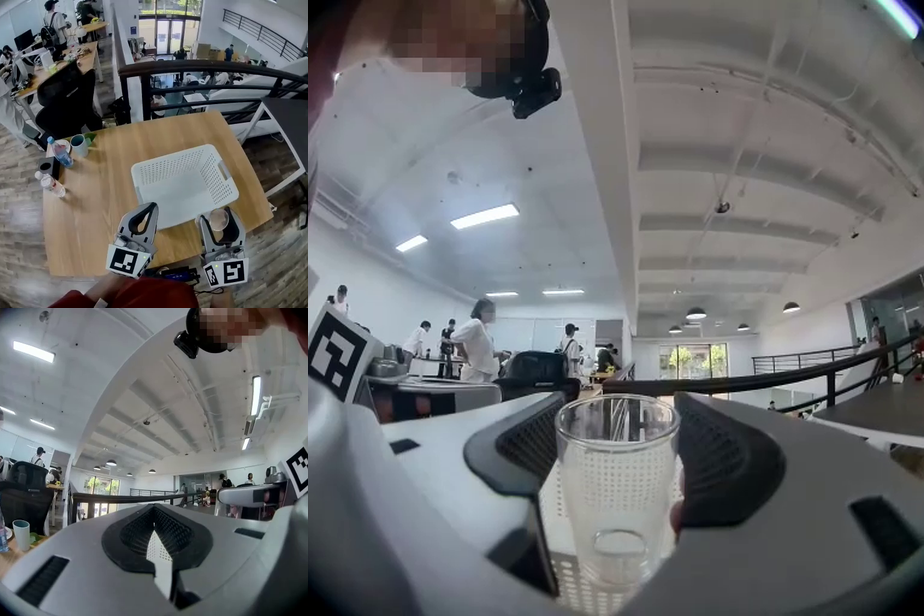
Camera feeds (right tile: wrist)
the spot at (698, 310) distance from viewpoint ... 4.23 m
camera range to the spot at (744, 170) ... 1.88 m
distance between the spot at (744, 170) and the spot at (516, 385) ... 3.44 m
estimated depth of the spot at (475, 287) ... 5.64 m
the spot at (516, 385) range from camera ... 0.81 m
the spot at (703, 151) depth from viewpoint ... 1.83 m
3D distance between the spot at (541, 254) and the spot at (475, 287) ... 3.39 m
the spot at (541, 254) range from camera ... 4.54 m
